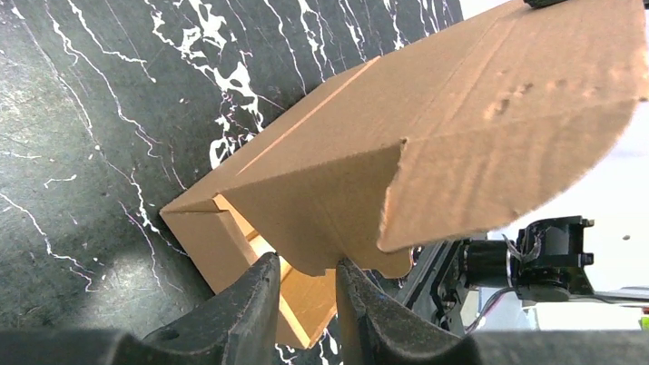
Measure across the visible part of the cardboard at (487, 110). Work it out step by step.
Real span ~ 20.1 cm
Edges: (207, 279), (644, 17)
Apparent span = sqrt((644 - 207)**2 + (279 - 17)**2) = 510 px
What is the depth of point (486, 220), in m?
0.073
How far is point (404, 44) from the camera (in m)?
0.433
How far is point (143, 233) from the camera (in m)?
0.194
